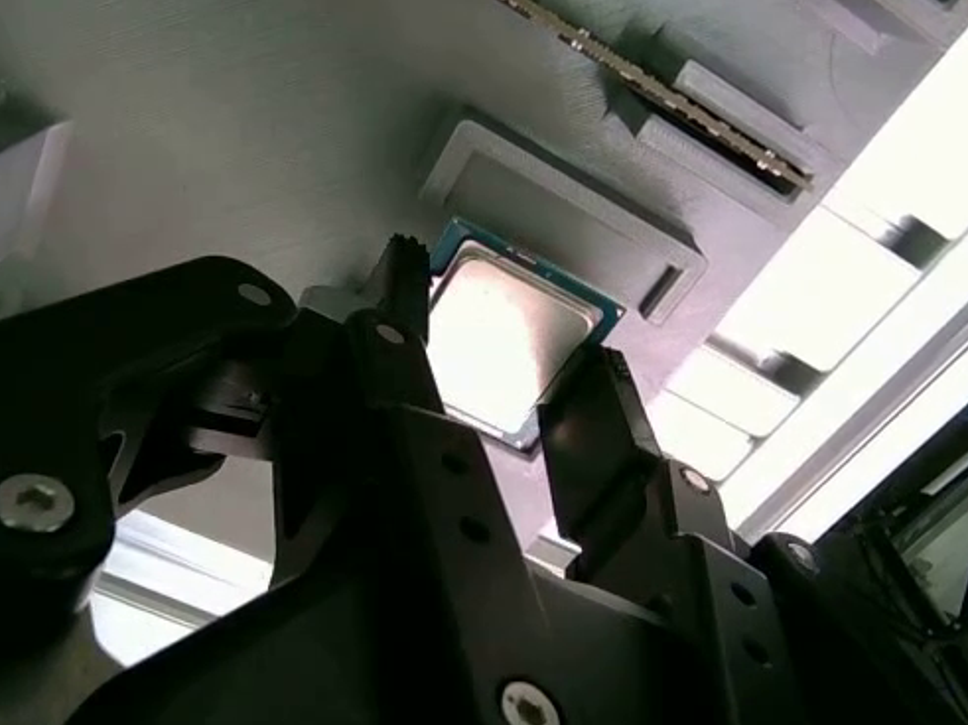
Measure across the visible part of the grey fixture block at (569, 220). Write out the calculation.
Physical size ~ 5.9 cm
Edge pixels: (437, 149), (691, 285)
Size in pixels = sqrt((691 - 437)**2 + (285 - 149)**2) = 288 px
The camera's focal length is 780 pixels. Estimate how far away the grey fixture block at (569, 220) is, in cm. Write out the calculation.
Distance = focal length * physical size / size in pixels = 780 * 5.9 / 288 = 16.0 cm
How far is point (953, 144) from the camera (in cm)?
16.3
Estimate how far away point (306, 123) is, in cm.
15.6
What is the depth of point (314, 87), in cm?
15.2
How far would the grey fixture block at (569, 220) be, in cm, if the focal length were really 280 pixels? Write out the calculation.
Distance = focal length * physical size / size in pixels = 280 * 5.9 / 288 = 5.7 cm
